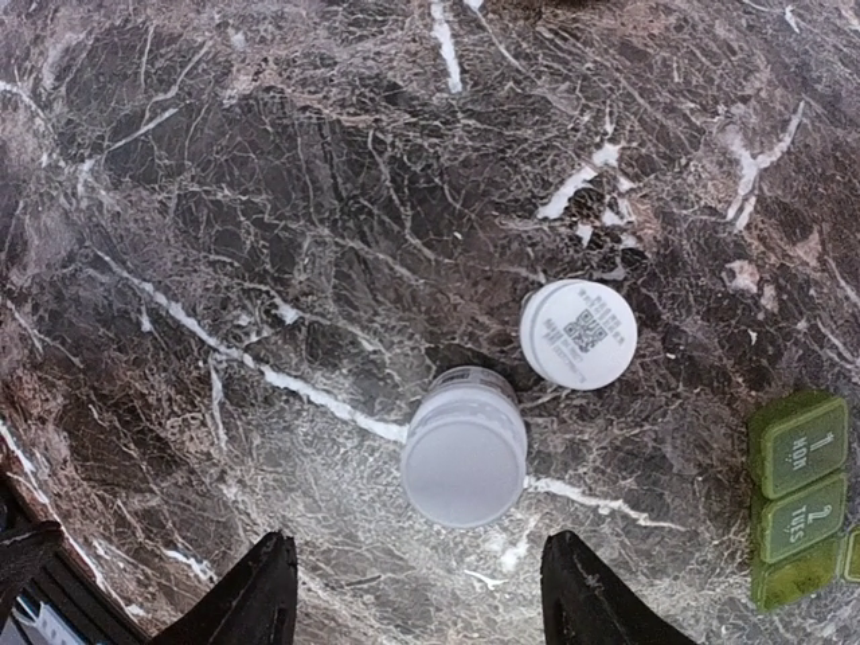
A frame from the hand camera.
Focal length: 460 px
- What distance along the pointing axis separates the jaws from the white cap at 578,323?
- Still 30 millimeters.
- Fingertips: closer than 200 millimeters to the green pill organiser at 798,433?
- Yes.
- Is the white cap at 578,323 to the gripper's left or to its right?
- Going by the photo, right.
- In the wrist camera image, does the gripper need to move up or down to point straight at the white cap at 578,323?
- Camera frame says up.
